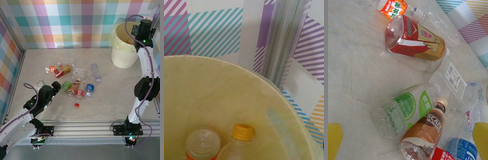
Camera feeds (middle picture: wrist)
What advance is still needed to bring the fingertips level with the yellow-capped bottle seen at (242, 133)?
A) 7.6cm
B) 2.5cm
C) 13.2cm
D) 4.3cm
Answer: C
